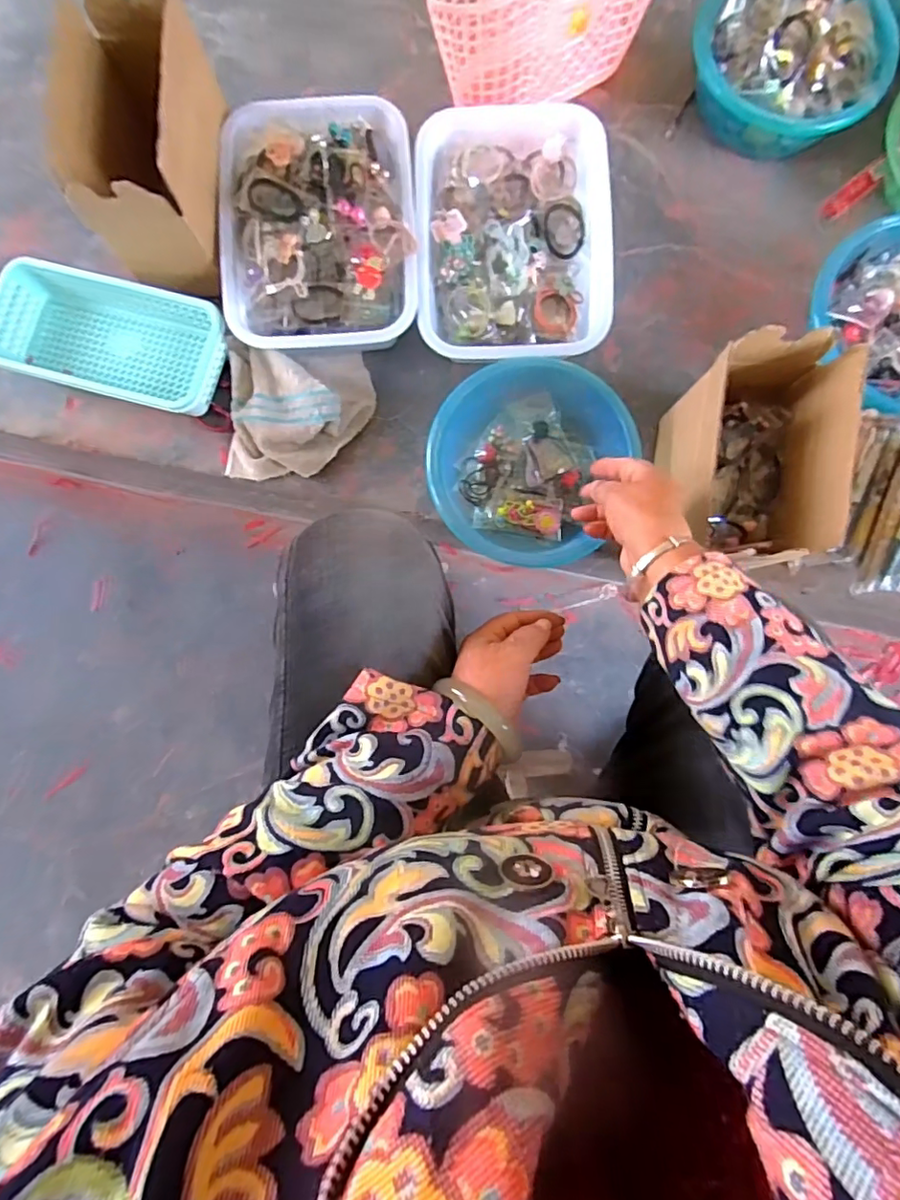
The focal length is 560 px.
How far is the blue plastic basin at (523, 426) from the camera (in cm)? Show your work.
Endpoints: (424, 456), (640, 456)
True span ~ 24.4 cm
Apparent span = 640 - 424 = 216 px
Depth = focal length * true span / apparent span = 560 * 24.4 / 216 = 63.3 cm
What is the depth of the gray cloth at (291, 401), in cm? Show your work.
Endpoints: (231, 409), (375, 409)
True span ~ 16.9 cm
Apparent span = 375 - 231 = 144 px
Depth = focal length * true span / apparent span = 560 * 16.9 / 144 = 65.7 cm
